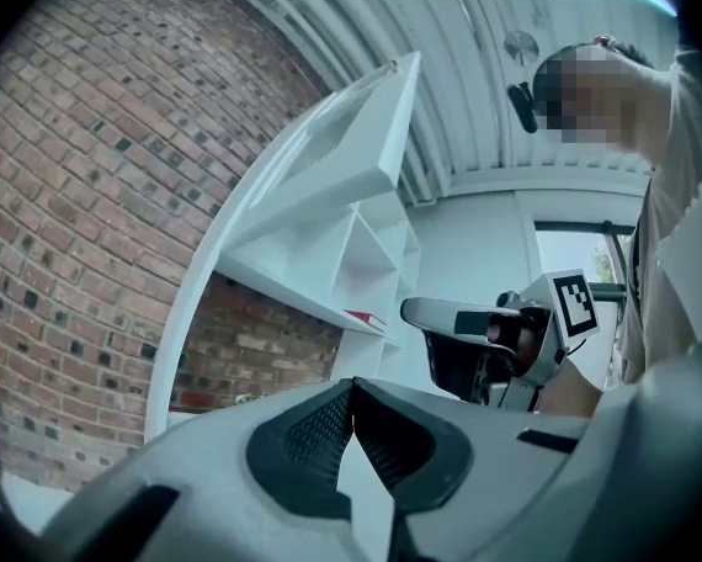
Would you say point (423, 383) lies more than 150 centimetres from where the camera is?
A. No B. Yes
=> A
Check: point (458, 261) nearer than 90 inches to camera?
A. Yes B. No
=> A
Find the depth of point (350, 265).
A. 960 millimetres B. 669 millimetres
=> A
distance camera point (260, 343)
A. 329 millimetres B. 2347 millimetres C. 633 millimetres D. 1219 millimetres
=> C
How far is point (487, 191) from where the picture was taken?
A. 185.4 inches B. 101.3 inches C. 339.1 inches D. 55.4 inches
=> D
